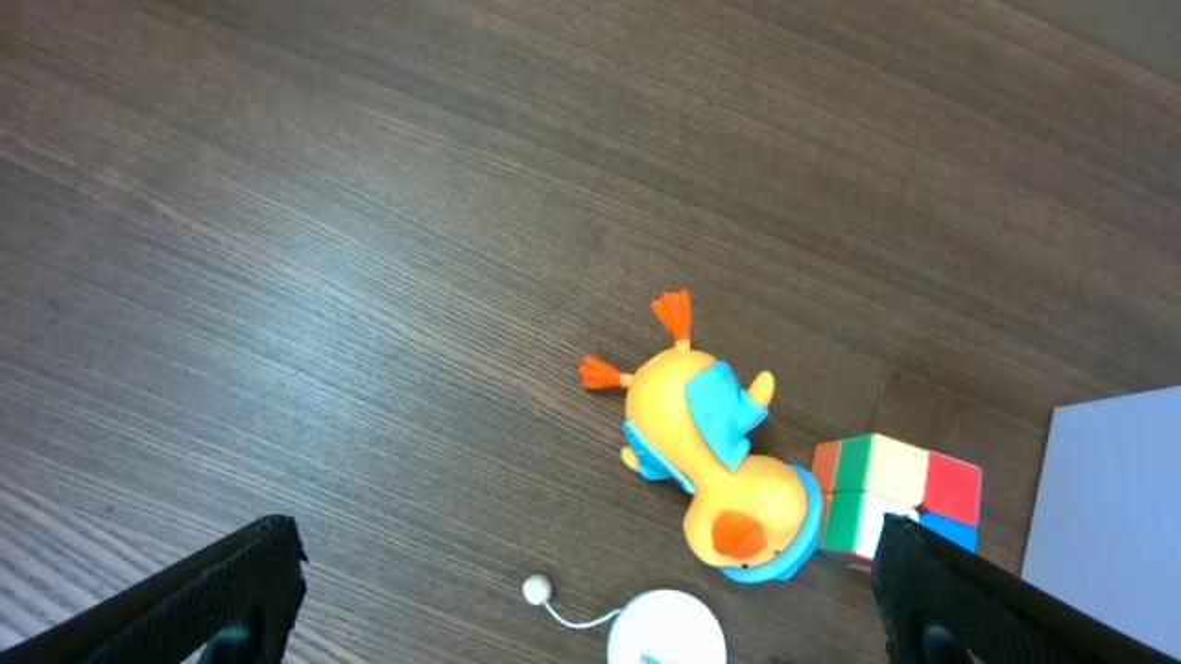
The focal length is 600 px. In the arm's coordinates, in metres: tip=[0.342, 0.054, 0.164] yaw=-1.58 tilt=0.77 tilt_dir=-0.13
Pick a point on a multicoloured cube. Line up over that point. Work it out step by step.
Multicoloured cube: pixel (882, 478)
Spot straight below the gripper: (539, 531)
Gap right in the image ≈ 0.135 m
Gap up in the image ≈ 0.021 m
Image right, in the arm's axes = (cos(yaw), sin(yaw)) = (cos(-1.58), sin(-1.58)) = (-0.009, -1.000)
Image up, in the arm's axes = (-sin(yaw), cos(yaw)) = (1.000, -0.009)
Move = gap right × image right + gap up × image up = 0.135 × (-0.009, -1.000) + 0.021 × (1.000, -0.009) = (0.020, -0.135) m
Goal = tip + move = (0.342, 0.054) + (0.020, -0.135) = (0.362, -0.081) m
Length of the move = √(0.020² + (-0.135)²) = 0.136 m
Already lined up (within 0.02 m)? 0.136 ≥ 0.02, so no
